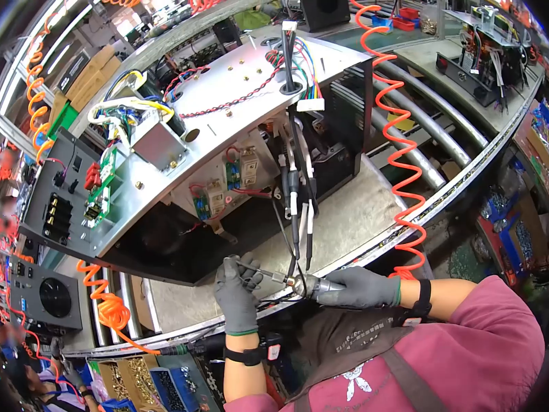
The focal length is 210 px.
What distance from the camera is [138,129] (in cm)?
20.3

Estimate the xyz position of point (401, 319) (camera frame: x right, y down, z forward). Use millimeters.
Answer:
(233, 206, 291)

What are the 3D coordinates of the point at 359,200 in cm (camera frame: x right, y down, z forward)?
(19.4, -1.2, 45.6)

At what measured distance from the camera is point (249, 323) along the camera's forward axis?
1.054 ft

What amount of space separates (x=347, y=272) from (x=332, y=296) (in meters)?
0.062

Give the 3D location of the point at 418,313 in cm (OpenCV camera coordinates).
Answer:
(24.5, 18.2, 26.0)

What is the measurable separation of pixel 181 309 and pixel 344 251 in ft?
1.423

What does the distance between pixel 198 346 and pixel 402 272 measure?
0.476 meters

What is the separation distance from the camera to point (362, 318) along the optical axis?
433 mm

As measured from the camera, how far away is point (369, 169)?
47.7 cm

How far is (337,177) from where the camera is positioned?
0.485 meters

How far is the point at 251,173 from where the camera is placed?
37.2cm

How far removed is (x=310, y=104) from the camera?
0.223m

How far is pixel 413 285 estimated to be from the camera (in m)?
0.281

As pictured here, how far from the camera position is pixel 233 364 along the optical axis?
0.287m
